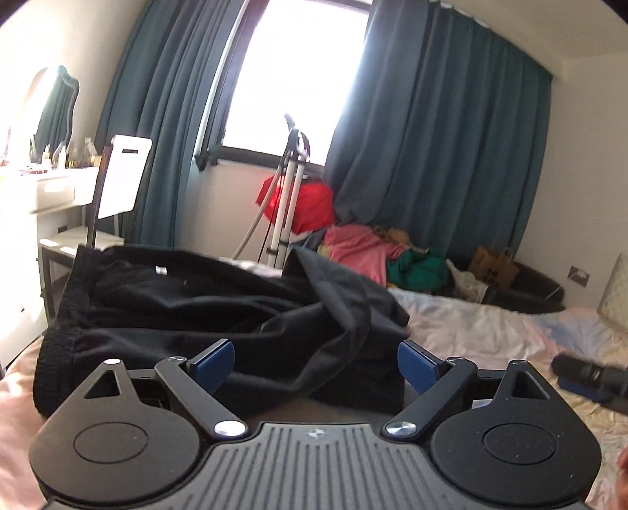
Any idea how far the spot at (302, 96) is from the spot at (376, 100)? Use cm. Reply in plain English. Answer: Taking depth into account, the spot at (302, 96) and the spot at (376, 100) are 46 centimetres apart.
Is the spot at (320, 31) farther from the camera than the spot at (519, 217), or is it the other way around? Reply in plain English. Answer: Comparing the spot at (519, 217) and the spot at (320, 31), the more distant object is the spot at (519, 217).
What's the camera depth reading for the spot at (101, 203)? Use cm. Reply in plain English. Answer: The range from the camera to the spot at (101, 203) is 96 centimetres.
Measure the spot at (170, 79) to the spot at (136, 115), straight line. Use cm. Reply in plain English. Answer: The spot at (170, 79) and the spot at (136, 115) are 31 centimetres apart.
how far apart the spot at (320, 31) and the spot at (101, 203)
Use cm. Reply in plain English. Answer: The spot at (320, 31) and the spot at (101, 203) are 166 centimetres apart.
